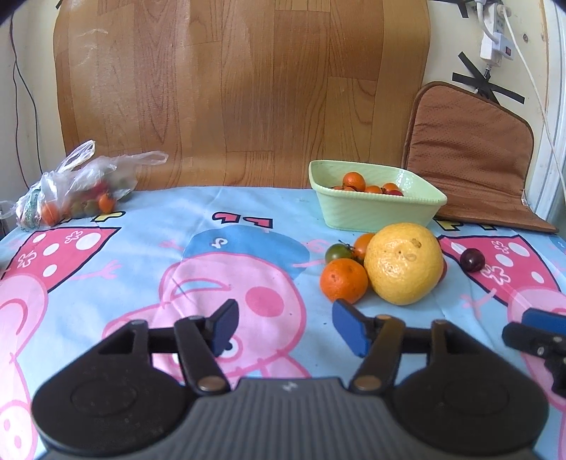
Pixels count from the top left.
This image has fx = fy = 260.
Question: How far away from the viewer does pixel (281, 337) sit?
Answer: 178mm

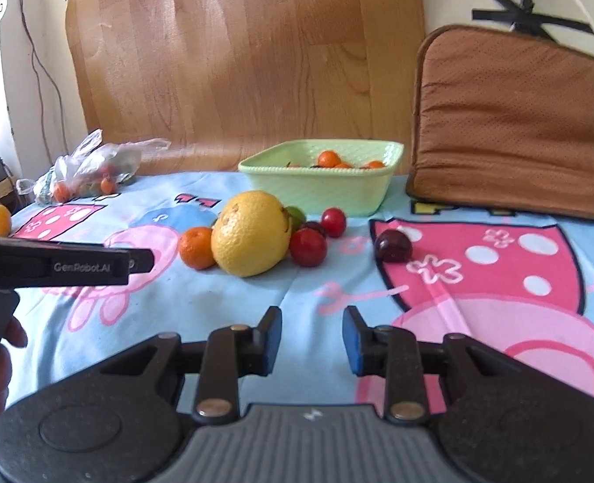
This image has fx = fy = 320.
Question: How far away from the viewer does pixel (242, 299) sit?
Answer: 234mm

